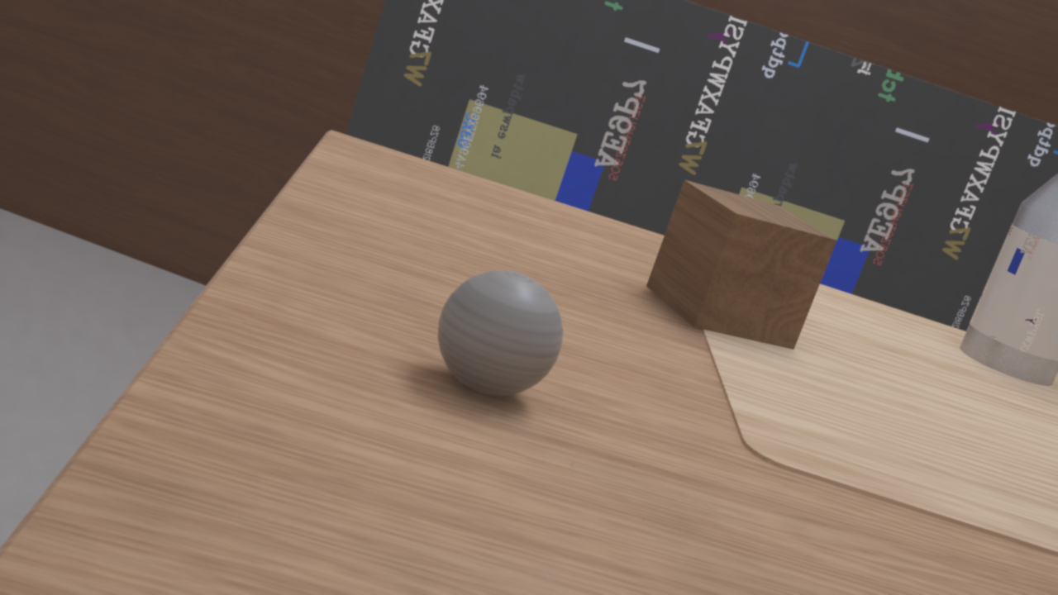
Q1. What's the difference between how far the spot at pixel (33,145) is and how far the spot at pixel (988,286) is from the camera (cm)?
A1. 260.9

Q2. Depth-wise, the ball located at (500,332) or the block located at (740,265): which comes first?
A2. ball

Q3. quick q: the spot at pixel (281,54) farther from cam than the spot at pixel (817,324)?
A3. Yes

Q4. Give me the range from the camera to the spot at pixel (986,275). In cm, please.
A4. 119.0

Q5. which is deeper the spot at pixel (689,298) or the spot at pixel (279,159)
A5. spot at pixel (279,159)

